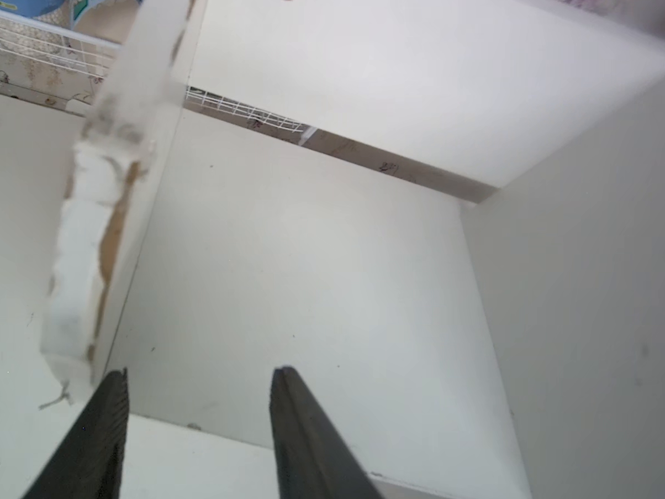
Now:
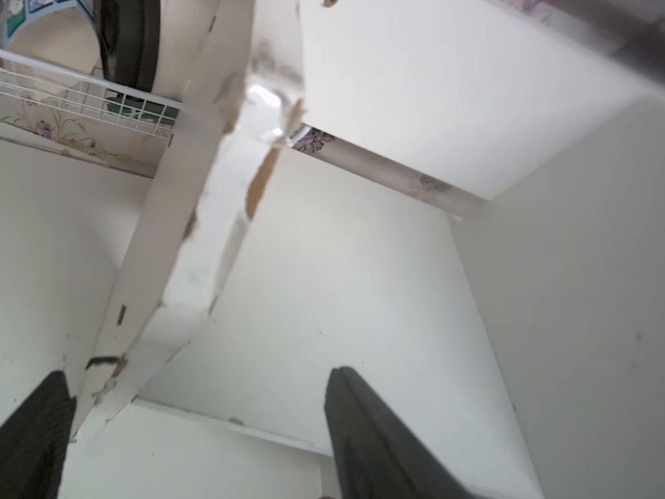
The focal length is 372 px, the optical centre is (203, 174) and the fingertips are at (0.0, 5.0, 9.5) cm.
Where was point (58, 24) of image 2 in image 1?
[115, 8]
